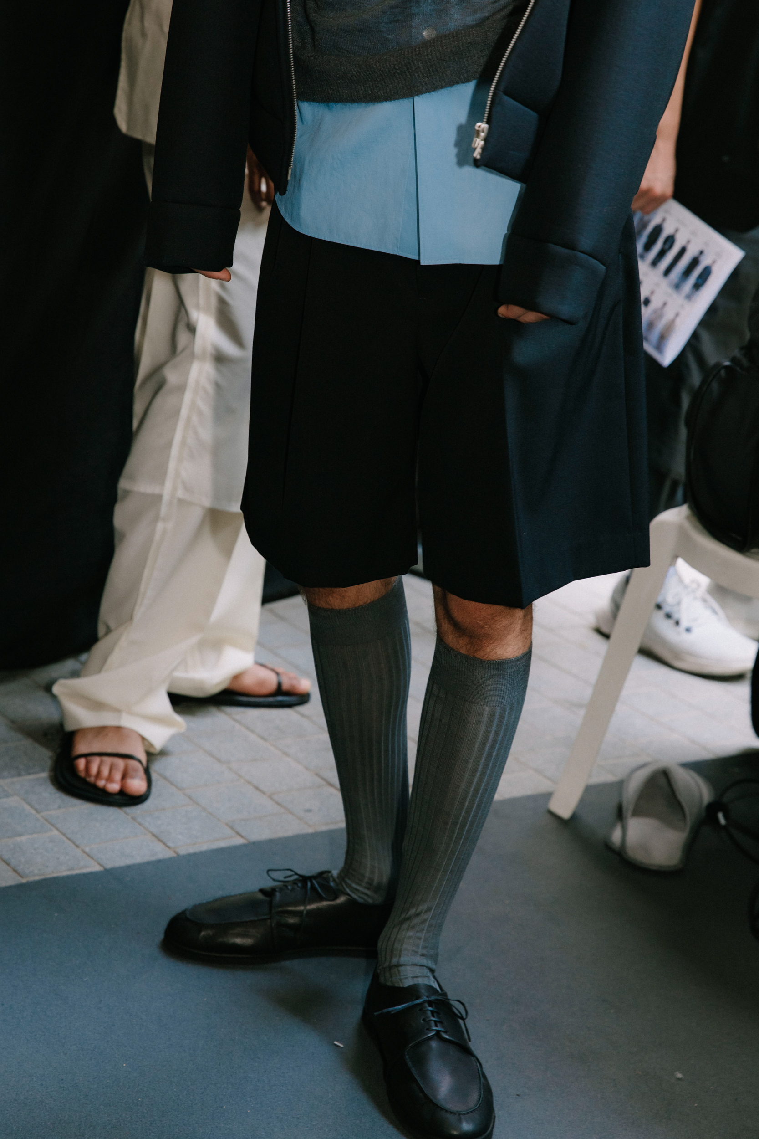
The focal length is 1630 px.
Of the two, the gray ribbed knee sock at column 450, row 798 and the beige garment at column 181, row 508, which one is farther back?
beige garment

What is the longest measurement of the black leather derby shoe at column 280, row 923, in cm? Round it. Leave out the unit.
28

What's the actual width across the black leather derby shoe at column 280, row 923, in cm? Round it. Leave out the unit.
11

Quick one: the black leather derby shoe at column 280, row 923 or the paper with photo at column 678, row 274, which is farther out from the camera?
paper with photo

